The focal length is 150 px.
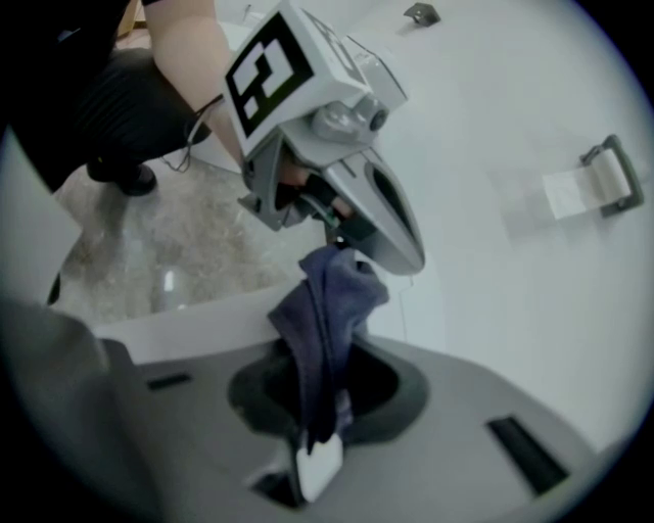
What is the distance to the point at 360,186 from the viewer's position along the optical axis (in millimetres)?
83

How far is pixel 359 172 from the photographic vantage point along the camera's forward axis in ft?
0.283

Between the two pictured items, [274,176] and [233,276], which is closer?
[274,176]

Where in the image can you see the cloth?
[325, 317]

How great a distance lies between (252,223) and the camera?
598 mm

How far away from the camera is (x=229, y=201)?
54.4cm

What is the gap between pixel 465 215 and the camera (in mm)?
340

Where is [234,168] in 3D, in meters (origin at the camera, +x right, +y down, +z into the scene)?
(-0.409, -0.396, 0.552)

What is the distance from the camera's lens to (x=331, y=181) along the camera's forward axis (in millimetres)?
75

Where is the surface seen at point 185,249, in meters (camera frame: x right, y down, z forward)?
(-0.498, -0.033, 0.423)

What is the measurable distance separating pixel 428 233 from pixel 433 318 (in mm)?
280

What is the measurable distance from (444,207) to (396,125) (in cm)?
40.0

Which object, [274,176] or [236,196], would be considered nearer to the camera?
[274,176]

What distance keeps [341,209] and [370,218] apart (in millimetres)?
20

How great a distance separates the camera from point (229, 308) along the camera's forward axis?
79mm

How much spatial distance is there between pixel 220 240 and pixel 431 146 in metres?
0.812

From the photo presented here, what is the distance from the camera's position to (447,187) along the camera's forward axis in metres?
0.372
